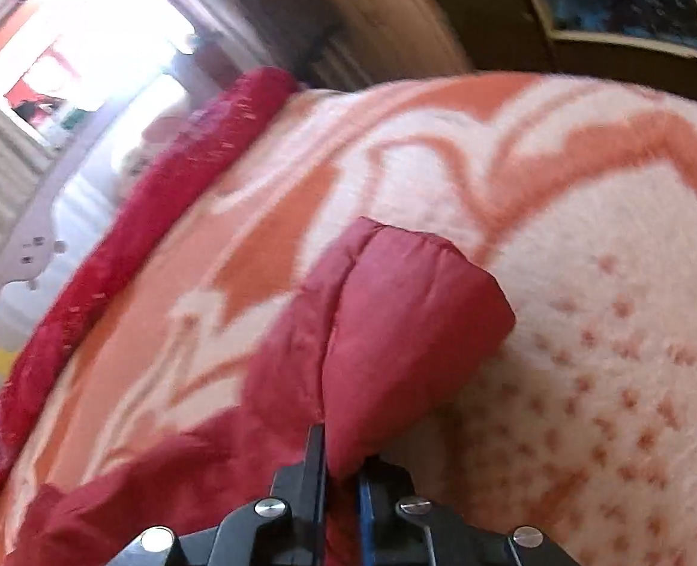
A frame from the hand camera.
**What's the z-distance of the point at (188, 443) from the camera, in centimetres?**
18.6

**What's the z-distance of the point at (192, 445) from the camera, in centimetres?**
18.4

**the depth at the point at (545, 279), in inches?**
5.5

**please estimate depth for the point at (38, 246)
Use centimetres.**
105.4

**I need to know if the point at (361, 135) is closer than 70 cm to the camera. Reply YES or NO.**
YES.

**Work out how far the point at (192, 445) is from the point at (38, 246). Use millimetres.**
1433

